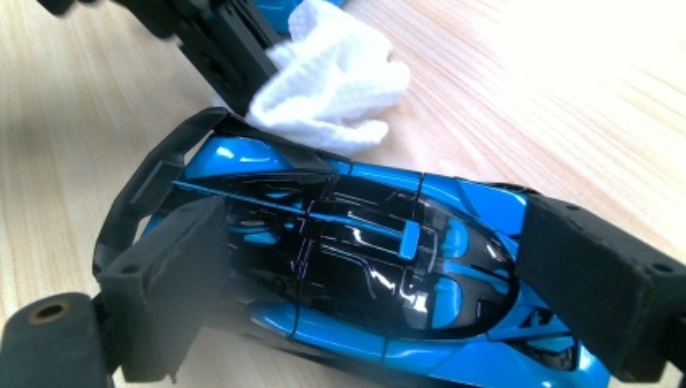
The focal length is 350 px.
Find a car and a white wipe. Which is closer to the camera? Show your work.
Car: at (374, 283), depth ≈ 9.2 cm
White wipe: at (337, 83), depth ≈ 12.7 cm
Compare the depths: 9.2 < 12.7
Closer to the camera: car
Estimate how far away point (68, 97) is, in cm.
18.9
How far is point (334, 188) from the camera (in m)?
0.106
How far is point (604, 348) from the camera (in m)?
0.064
